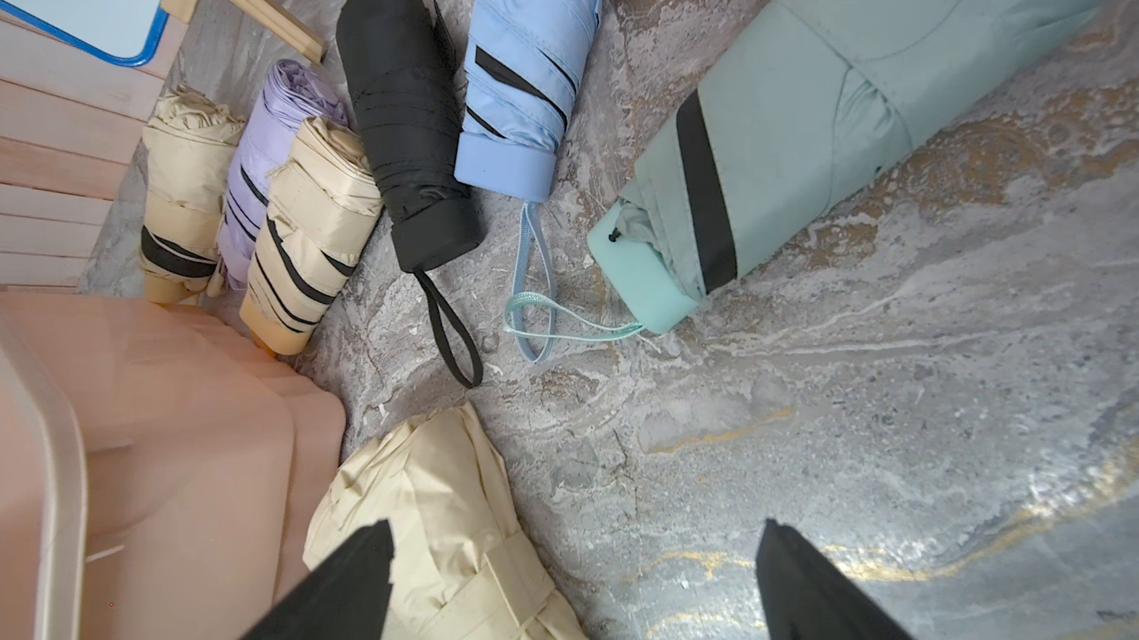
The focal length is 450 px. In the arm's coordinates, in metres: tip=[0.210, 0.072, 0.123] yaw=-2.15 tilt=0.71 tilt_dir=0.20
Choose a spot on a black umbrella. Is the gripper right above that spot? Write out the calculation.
Black umbrella: pixel (396, 49)
Spot straight below the gripper: (718, 426)
Offset right in the image ≈ -0.164 m
Offset up in the image ≈ 0.178 m
Image right, in the arm's axes = (cos(yaw), sin(yaw)) = (cos(-2.15), sin(-2.15)) = (-0.547, -0.837)
Image up, in the arm's axes = (-sin(yaw), cos(yaw)) = (0.837, -0.547)
Move = offset right · image right + offset up · image up = -0.164 · (-0.547, -0.837) + 0.178 · (0.837, -0.547) = (0.239, 0.040) m
New position = tip + move = (0.210, 0.072) + (0.239, 0.040) = (0.449, 0.112) m
Distance to move = √(0.239² + 0.040²) = 0.242 m
Lined up (within 0.02 m)? 0.242 ≥ 0.02, so no
